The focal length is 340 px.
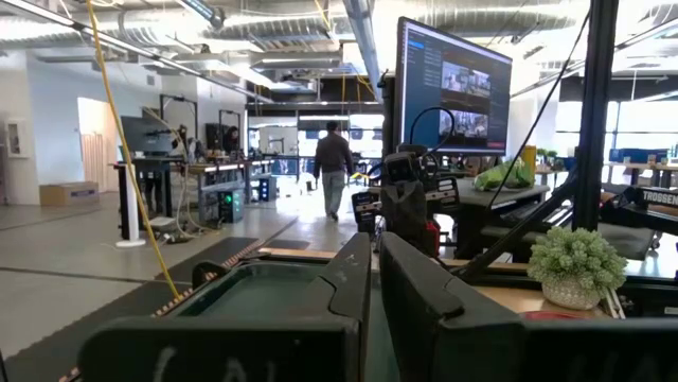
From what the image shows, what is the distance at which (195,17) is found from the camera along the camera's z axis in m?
4.15

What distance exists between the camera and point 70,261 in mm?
3044

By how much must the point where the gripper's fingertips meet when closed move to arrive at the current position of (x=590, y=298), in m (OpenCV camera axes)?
(0.425, 0.163, 0.485)

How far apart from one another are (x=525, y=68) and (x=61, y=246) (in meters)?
5.71

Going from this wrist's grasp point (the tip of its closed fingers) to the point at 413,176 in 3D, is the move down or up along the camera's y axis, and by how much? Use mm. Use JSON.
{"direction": "up", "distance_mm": 50}

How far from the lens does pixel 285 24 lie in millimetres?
3942

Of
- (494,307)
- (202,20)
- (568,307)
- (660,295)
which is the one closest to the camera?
(494,307)

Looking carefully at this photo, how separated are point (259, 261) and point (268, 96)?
5.23m

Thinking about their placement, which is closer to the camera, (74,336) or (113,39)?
(74,336)

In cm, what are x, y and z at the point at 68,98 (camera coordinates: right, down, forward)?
(-402.5, -141.6, 499.3)

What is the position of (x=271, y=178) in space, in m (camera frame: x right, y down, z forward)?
(-1.167, -0.261, 5.720)

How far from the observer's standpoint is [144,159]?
372.9cm

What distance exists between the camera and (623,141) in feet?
15.73

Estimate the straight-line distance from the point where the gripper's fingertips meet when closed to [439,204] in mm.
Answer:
504

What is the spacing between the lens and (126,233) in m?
3.66

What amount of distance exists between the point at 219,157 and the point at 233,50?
5.175 feet

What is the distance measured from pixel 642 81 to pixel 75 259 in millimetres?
7103

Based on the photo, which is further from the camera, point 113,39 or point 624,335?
point 113,39

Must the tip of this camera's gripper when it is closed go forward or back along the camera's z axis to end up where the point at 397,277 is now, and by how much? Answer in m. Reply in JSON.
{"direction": "back", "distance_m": 0.026}

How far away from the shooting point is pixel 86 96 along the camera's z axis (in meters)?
5.16

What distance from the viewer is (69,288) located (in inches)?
100.34

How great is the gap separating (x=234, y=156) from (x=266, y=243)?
193.5cm

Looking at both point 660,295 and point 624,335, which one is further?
point 660,295

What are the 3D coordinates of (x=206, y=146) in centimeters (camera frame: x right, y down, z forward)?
(-197.3, -69.0, 497.4)

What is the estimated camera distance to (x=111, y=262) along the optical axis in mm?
3052

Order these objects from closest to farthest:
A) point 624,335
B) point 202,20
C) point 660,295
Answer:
1. point 624,335
2. point 660,295
3. point 202,20

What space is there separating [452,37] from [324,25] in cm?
314.1
